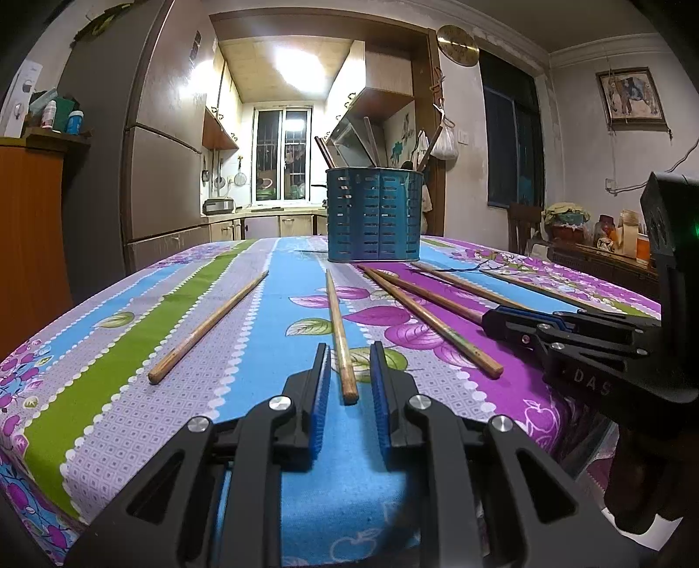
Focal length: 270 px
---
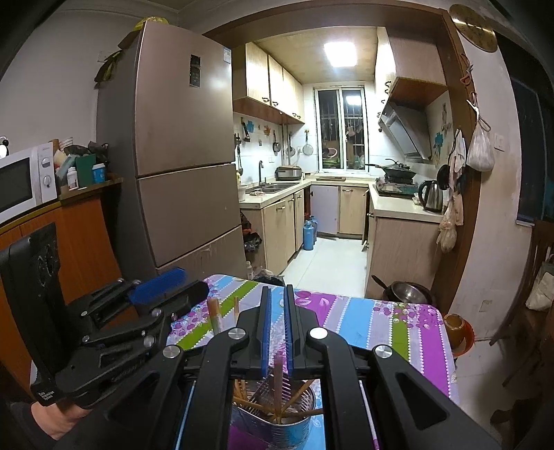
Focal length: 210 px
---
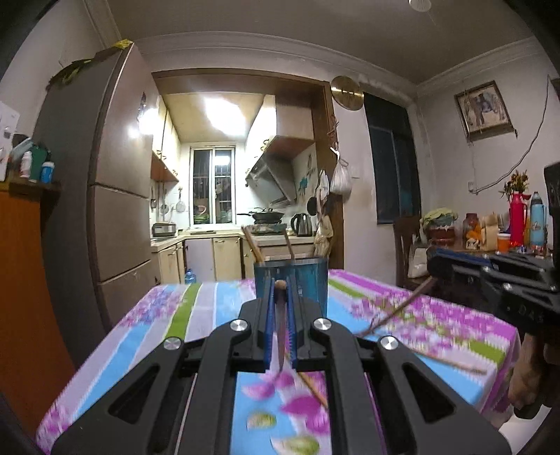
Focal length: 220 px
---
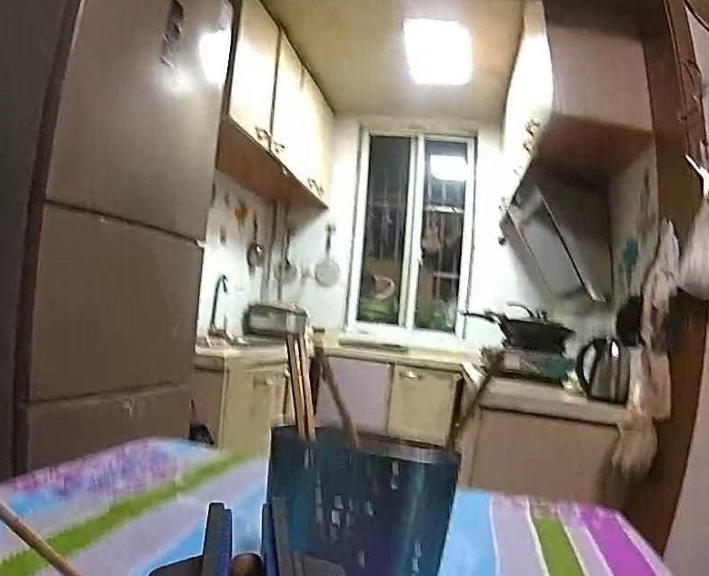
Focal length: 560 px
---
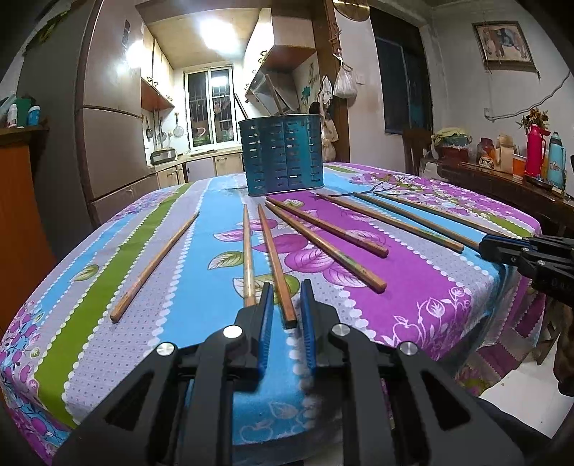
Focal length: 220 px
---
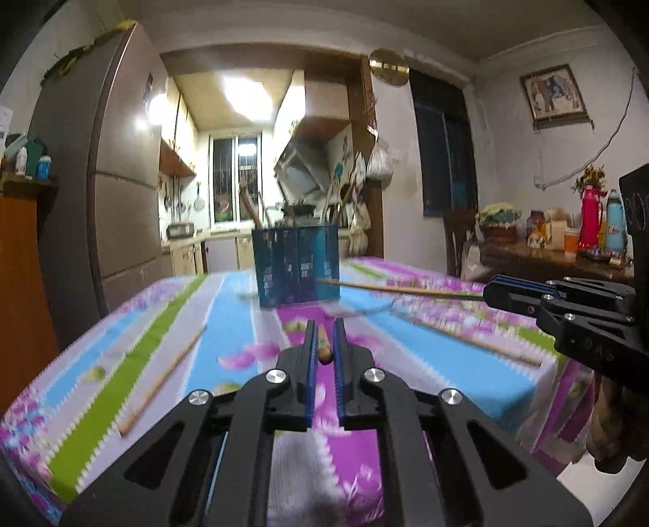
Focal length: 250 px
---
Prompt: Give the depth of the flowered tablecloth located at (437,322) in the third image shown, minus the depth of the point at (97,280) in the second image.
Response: -34.9 centimeters

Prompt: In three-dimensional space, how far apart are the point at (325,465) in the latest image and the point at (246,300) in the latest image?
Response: 37.5 centimeters

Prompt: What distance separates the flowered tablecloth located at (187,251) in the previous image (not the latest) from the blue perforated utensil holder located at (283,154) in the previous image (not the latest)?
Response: 24.1 centimeters

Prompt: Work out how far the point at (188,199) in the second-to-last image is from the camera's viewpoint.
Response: 41.3 centimeters

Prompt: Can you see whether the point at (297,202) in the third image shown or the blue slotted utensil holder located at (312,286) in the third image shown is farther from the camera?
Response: The point at (297,202) in the third image shown

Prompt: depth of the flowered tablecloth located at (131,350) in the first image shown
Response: 12.7 centimeters

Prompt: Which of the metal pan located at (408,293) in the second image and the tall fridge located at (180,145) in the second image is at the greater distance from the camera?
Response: The metal pan

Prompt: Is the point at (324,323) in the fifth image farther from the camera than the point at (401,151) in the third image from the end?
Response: Nope

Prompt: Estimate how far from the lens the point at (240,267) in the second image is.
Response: 121.5 centimeters

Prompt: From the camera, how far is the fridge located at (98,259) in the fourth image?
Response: 96.3 centimeters

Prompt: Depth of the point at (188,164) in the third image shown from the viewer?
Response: 321.2 centimeters

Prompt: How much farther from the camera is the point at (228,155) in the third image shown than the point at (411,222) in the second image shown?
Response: 235.7 centimeters

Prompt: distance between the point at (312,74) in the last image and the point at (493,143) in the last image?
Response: 175.5 centimeters

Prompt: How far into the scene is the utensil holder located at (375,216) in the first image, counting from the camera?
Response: 37.4 centimeters

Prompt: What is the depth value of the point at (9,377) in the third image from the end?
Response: 81.4 centimeters

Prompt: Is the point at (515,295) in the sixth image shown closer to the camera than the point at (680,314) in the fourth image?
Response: Yep

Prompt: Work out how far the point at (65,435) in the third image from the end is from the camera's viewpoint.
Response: 88.0 centimeters

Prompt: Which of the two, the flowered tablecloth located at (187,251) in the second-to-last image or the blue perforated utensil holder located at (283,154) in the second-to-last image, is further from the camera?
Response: The blue perforated utensil holder

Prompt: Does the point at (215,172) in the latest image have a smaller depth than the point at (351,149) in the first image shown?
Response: Nope

